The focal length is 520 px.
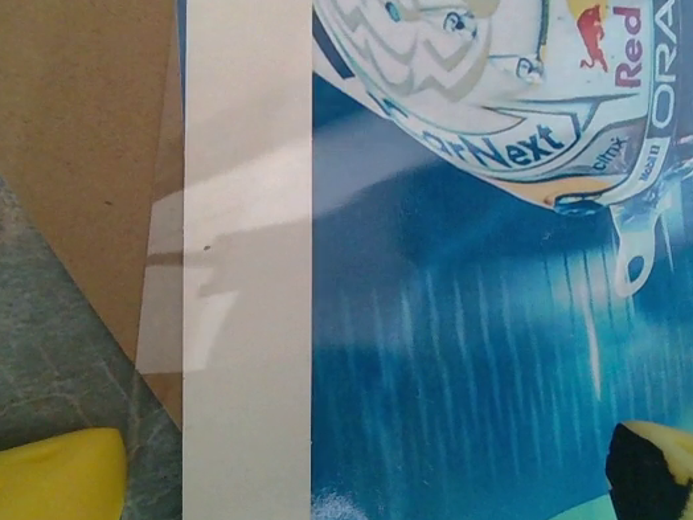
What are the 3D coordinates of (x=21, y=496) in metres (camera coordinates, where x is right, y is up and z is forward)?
(-0.043, -0.031, 0.070)

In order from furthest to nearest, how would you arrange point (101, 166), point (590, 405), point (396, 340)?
point (590, 405)
point (396, 340)
point (101, 166)

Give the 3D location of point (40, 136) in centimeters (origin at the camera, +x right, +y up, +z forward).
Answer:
(-5.3, 2.1, 9.1)

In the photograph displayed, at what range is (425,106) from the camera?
0.396 feet

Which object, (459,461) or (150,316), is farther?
(459,461)

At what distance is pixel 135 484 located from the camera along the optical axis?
0.318ft

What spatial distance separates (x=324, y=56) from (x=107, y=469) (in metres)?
0.089

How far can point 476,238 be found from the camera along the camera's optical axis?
127 millimetres

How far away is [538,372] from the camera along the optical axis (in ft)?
0.441

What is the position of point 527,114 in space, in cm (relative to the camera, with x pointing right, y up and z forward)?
(4.7, 3.8, 13.3)

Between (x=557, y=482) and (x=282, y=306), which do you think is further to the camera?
(x=557, y=482)

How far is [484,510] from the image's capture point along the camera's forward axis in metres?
0.127

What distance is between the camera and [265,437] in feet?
0.346

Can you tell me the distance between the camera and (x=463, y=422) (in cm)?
12.5

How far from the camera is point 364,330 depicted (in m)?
0.114

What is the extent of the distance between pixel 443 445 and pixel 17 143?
0.349 feet

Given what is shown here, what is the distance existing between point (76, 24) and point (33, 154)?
0.024 metres

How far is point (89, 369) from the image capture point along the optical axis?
94 millimetres

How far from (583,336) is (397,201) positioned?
0.068m

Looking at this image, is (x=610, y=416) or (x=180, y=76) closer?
(x=180, y=76)

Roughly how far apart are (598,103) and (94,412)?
0.477 feet

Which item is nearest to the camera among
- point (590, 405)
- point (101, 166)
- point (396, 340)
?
point (101, 166)
